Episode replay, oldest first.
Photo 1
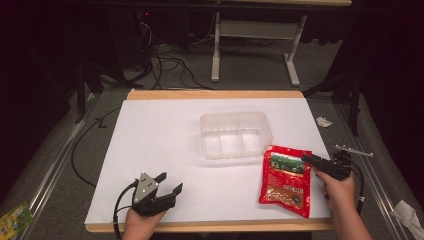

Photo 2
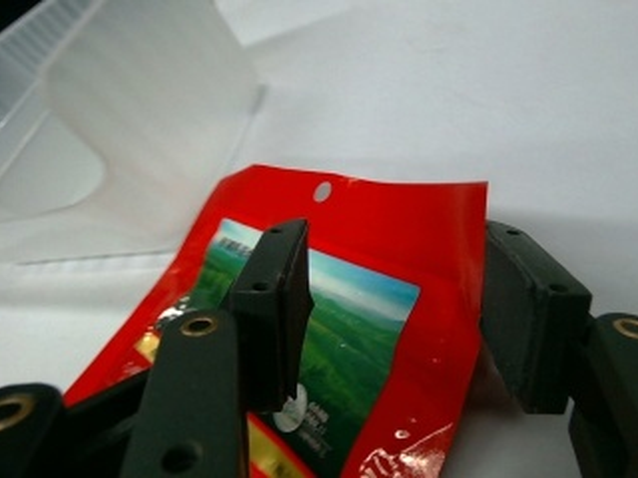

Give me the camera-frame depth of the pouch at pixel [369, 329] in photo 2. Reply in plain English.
Relative to the camera, the pouch at pixel [369, 329] in photo 2 sits at a depth of 0.108 m.

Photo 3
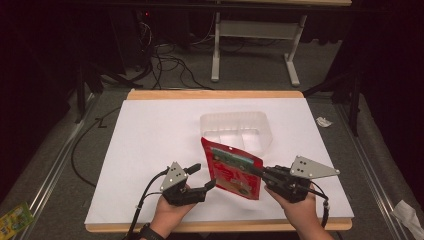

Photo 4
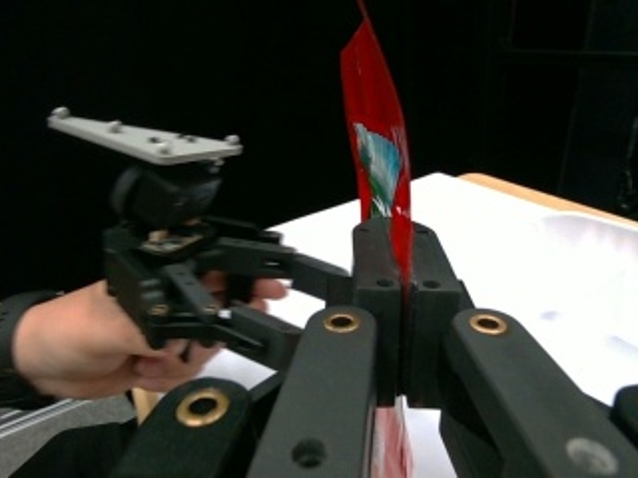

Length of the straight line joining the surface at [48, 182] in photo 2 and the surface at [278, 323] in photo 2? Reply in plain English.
In the real scene, the surface at [48, 182] in photo 2 and the surface at [278, 323] in photo 2 are separated by 0.357 m, point to point.

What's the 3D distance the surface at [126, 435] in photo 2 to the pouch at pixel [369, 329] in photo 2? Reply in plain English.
The segment joining the surface at [126, 435] in photo 2 and the pouch at pixel [369, 329] in photo 2 has a length of 0.059 m.

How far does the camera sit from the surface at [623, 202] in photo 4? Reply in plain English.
The surface at [623, 202] in photo 4 lies at roughly 1.495 m from the camera.

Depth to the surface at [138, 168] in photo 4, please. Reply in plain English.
In camera coordinates, the surface at [138, 168] in photo 4 has a depth of 0.228 m.

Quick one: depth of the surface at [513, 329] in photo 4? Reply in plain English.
By my estimate, the surface at [513, 329] in photo 4 is 0.068 m from the camera.

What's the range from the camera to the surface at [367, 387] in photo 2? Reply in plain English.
The surface at [367, 387] in photo 2 appears at a camera distance of 0.097 m.

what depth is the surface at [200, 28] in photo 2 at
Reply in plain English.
Measured from the camera, the surface at [200, 28] in photo 2 is 0.215 m away.

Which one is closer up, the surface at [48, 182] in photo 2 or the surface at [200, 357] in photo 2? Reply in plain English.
Out of the surface at [48, 182] in photo 2 and the surface at [200, 357] in photo 2, closest to the camera is the surface at [200, 357] in photo 2.

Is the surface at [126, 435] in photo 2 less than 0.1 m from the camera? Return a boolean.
True

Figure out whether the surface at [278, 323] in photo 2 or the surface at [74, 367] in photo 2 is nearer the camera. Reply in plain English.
The surface at [74, 367] in photo 2 and the surface at [278, 323] in photo 2 differ in depth, and the closer of them is the surface at [278, 323] in photo 2.

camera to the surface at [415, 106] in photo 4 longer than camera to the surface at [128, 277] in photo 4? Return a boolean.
True

